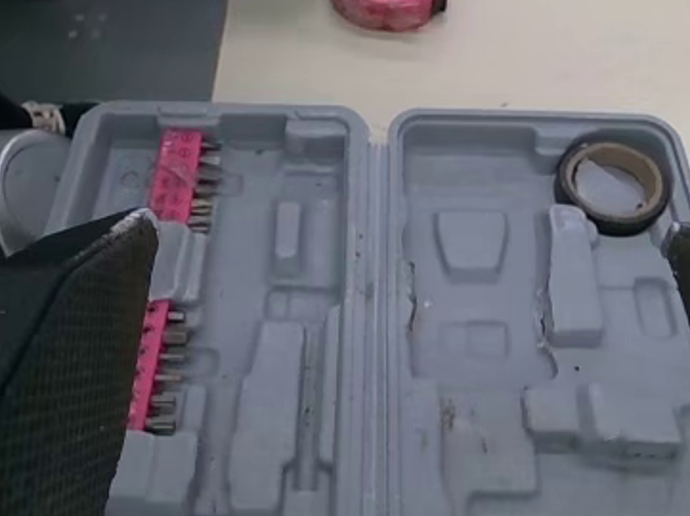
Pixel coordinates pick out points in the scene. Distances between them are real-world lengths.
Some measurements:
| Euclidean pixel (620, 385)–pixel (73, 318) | 0.221 meters |
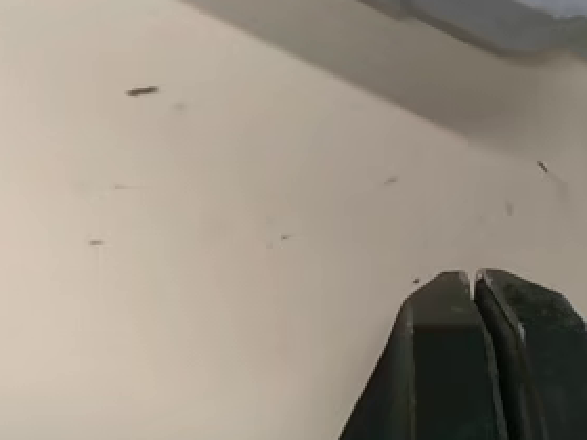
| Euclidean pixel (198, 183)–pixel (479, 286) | 0.040 meters |
